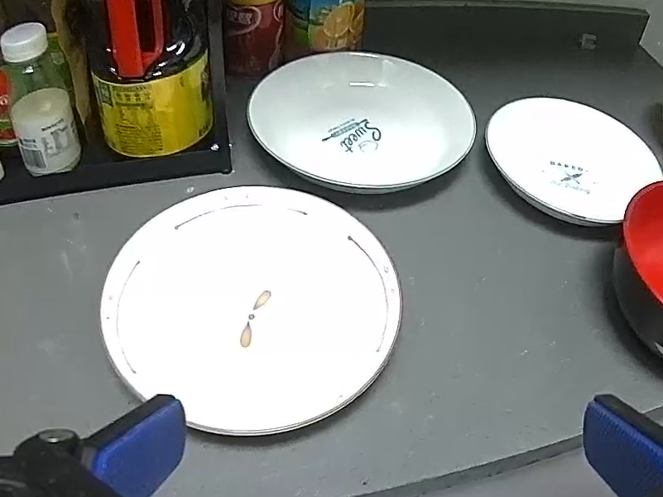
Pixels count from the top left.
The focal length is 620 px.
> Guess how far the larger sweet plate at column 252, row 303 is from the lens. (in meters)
~0.412m
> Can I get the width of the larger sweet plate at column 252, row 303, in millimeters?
~193mm
